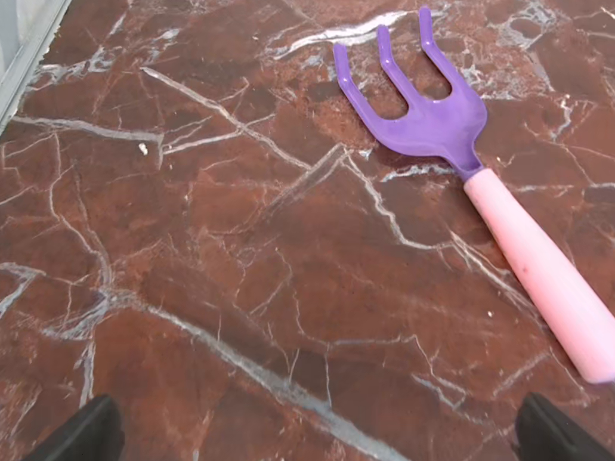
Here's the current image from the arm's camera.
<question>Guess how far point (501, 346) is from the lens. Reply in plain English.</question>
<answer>The distance between the lens and point (501, 346) is 19.6 cm.</answer>
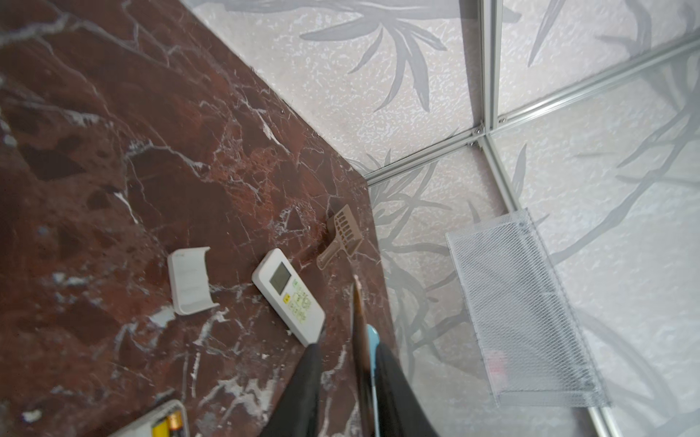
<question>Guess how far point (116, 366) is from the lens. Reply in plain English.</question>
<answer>The distance between the lens and point (116, 366) is 17.5 cm.</answer>
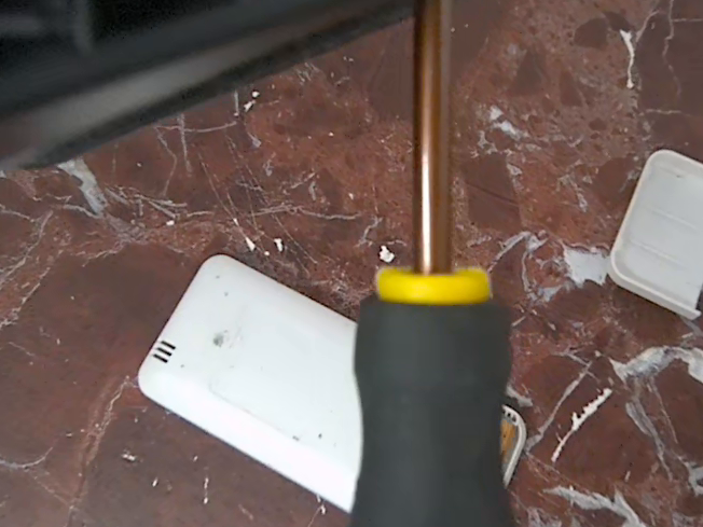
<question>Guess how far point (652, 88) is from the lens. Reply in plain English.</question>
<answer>The distance between the lens and point (652, 88) is 29.4 cm.</answer>
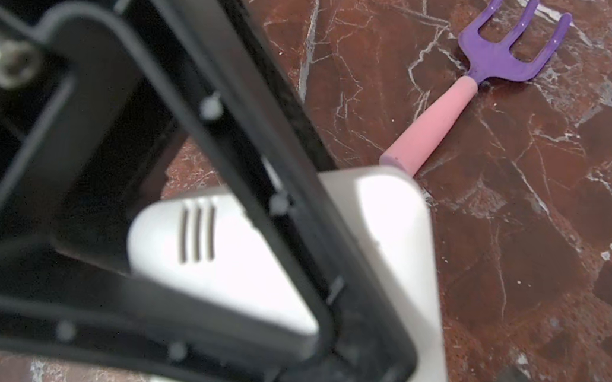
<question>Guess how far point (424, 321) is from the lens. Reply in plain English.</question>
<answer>The distance between the lens and point (424, 321) is 6.6 cm.</answer>
